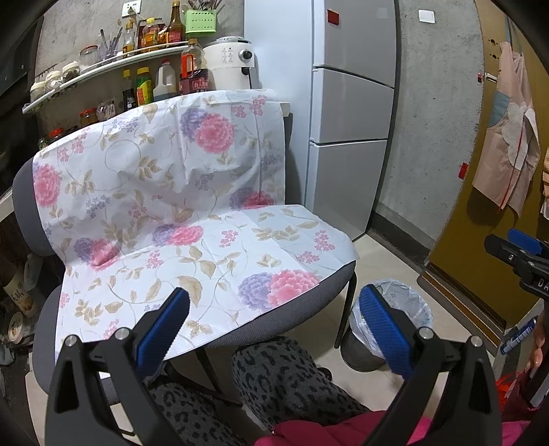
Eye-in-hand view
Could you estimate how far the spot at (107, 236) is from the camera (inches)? Maybe 17.0 in.
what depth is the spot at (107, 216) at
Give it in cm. 41.0 cm from the camera.
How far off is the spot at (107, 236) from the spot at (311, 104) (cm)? Around 72.6 cm.
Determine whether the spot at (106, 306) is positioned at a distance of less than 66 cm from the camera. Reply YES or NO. YES
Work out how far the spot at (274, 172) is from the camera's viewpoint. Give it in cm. Its depth is about 63.5 cm.
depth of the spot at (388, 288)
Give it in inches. About 25.0 in from the camera.
